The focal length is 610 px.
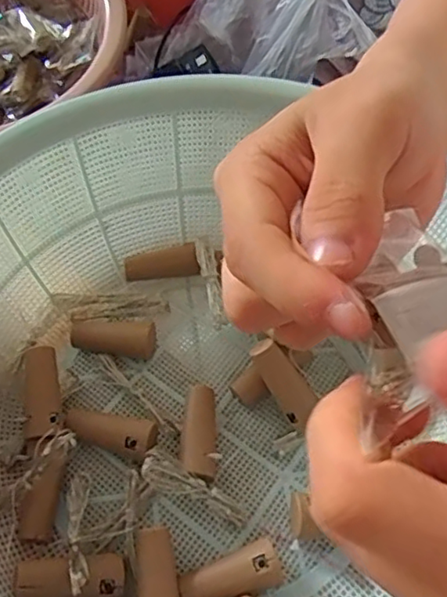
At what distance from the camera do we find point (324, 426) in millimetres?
143

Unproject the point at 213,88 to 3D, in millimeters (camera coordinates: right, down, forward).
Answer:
(-6, -122, 349)

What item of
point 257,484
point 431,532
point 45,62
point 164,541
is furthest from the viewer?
point 45,62

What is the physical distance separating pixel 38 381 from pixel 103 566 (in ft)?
0.328

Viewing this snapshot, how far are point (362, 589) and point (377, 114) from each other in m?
0.243

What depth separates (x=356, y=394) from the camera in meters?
0.147

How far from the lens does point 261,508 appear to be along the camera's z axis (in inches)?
13.10

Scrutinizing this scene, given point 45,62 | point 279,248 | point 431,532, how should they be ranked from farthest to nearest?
point 45,62 > point 279,248 > point 431,532

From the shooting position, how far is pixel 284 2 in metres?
0.498

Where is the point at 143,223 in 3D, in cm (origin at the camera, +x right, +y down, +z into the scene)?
(-5.3, -4.9, 39.6)

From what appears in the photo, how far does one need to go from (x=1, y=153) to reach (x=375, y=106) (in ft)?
0.724

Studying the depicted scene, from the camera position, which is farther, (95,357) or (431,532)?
(95,357)

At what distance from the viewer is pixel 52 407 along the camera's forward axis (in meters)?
0.332

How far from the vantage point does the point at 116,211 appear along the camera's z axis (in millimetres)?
384

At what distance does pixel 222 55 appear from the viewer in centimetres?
63.9

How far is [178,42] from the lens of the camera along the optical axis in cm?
60.6

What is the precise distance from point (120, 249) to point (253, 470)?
0.160 m

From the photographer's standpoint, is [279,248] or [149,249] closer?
[279,248]

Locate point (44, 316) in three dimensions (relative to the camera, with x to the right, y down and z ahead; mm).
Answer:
(-112, 11, 373)

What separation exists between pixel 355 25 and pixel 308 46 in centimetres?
4.0

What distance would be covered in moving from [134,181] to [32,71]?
0.249m

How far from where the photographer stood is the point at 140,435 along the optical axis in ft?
1.076

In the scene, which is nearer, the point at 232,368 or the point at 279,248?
the point at 279,248
